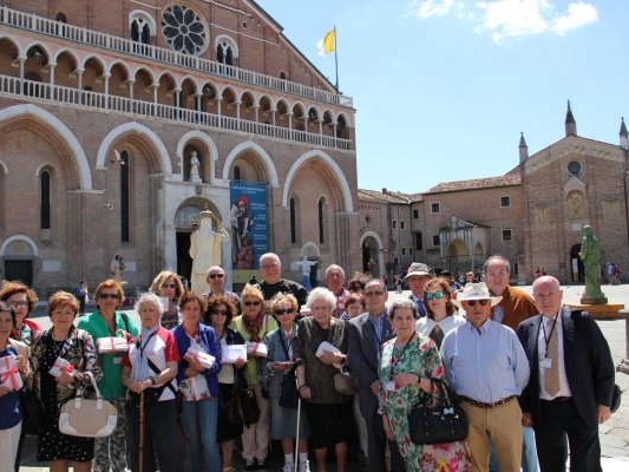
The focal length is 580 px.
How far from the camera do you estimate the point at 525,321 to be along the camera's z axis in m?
4.41

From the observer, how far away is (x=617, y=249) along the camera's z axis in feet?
125

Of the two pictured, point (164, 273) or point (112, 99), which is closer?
point (164, 273)

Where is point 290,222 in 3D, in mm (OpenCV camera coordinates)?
(-1251, -720, 31007)

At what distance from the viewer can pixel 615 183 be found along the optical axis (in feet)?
126

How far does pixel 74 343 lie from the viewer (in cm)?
467

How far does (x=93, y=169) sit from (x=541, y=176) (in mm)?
30339

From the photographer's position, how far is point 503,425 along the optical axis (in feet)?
13.2

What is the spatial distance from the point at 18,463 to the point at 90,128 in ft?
67.4

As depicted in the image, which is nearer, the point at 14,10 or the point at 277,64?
the point at 14,10

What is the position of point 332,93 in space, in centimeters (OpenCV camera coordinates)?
(100, -803, 3303)

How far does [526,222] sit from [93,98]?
97.1 feet

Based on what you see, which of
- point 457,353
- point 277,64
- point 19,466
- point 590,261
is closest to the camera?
point 457,353

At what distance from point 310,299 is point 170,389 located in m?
1.43

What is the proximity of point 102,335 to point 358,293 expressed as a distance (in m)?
2.61

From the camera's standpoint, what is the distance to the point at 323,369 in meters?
5.19

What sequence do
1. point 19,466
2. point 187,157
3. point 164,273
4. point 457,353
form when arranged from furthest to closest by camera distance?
point 187,157
point 164,273
point 19,466
point 457,353

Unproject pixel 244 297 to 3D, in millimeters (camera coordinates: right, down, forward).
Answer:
(-689, 613, 5793)

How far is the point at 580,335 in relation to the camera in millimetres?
4127

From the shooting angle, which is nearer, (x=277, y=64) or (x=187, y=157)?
(x=187, y=157)

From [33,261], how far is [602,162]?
34648 mm

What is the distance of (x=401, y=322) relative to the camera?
4.18 m

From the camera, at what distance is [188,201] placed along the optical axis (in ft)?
85.3
